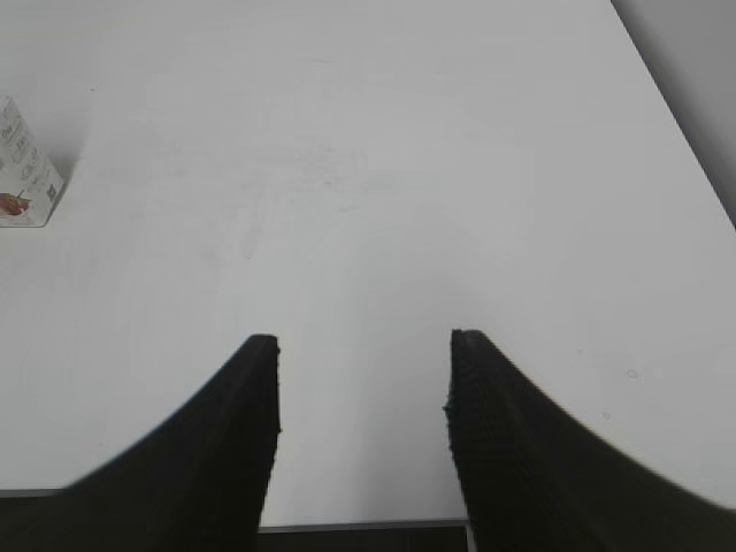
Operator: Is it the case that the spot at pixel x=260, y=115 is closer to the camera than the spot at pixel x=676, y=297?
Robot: No.
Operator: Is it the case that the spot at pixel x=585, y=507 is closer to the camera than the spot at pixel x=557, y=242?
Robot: Yes.
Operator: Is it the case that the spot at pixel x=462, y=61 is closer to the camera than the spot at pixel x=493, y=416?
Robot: No.
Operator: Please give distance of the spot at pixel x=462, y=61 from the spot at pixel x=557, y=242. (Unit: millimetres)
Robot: Approx. 235 mm.
